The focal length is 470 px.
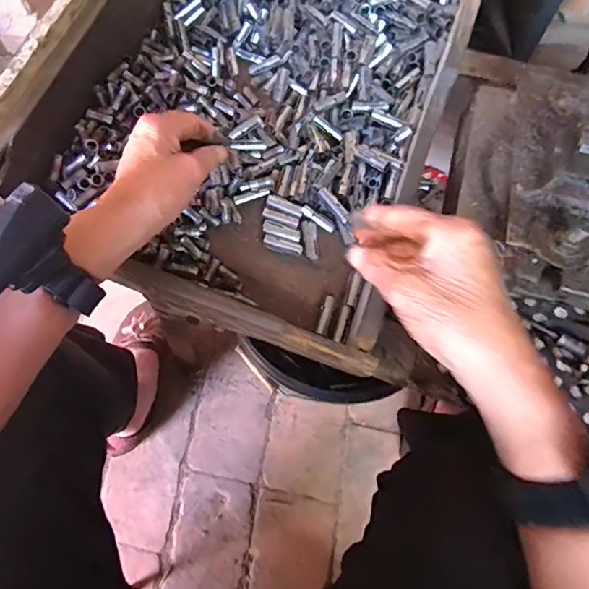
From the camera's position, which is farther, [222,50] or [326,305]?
[222,50]

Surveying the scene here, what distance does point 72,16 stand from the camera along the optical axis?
1.188 feet

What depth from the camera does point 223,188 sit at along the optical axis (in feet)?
1.498

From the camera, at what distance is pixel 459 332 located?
0.272 m

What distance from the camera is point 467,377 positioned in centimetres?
27.4

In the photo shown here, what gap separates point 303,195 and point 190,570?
1.906 feet

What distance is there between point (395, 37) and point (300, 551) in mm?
699

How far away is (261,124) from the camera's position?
47.2 cm

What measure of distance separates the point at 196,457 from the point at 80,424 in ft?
1.164

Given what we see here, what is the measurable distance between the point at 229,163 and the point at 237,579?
598mm

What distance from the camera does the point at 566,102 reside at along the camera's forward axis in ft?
1.438

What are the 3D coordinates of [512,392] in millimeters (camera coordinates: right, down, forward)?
(111, 48, 265)

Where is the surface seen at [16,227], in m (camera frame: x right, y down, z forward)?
(-0.158, -0.038, 0.245)

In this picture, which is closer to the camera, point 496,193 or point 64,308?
point 64,308

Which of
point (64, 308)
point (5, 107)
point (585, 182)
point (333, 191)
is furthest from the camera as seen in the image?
point (333, 191)

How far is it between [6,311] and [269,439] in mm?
567

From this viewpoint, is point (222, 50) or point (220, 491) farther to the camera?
point (220, 491)

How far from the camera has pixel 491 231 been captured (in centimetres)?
44.2

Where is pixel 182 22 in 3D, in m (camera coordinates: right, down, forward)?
(-0.128, -0.312, 0.486)

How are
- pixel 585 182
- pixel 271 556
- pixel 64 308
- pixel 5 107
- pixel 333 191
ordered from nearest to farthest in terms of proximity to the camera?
pixel 64 308, pixel 5 107, pixel 585 182, pixel 333 191, pixel 271 556

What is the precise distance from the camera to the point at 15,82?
0.331 meters

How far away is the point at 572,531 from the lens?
25.3 cm

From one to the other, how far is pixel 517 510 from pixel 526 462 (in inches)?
1.14
